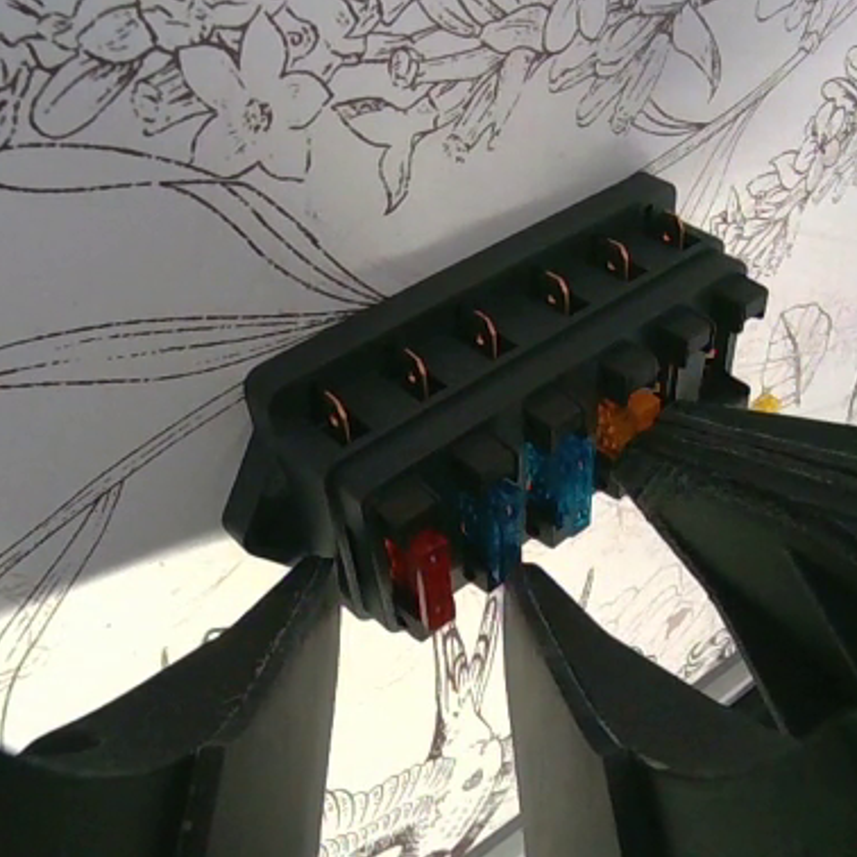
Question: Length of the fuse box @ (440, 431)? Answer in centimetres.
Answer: About 10.2 centimetres.

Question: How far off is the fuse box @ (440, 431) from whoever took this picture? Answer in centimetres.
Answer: About 13.6 centimetres.

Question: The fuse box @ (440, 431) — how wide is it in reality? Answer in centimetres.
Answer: About 5.1 centimetres.

